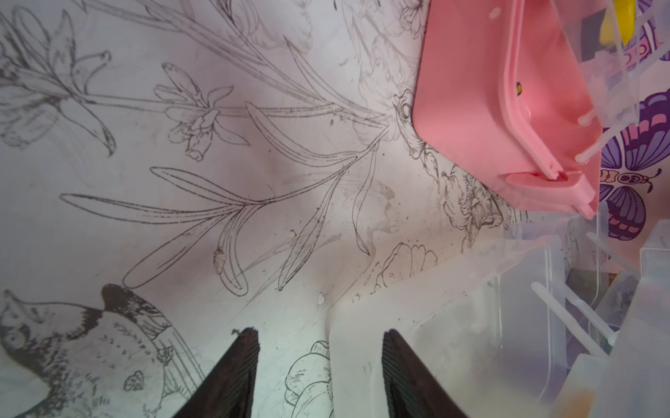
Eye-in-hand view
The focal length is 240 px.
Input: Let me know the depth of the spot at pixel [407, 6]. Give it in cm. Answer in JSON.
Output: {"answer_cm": 20.2}
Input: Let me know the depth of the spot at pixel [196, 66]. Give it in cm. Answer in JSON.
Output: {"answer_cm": 10.9}
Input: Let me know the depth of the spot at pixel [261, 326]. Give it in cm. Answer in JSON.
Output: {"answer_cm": 13.0}
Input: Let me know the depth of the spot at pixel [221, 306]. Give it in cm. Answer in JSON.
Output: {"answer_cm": 11.7}
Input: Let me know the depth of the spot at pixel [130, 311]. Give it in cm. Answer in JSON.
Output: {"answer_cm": 9.6}
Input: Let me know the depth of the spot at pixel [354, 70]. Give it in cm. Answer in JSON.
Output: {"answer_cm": 16.8}
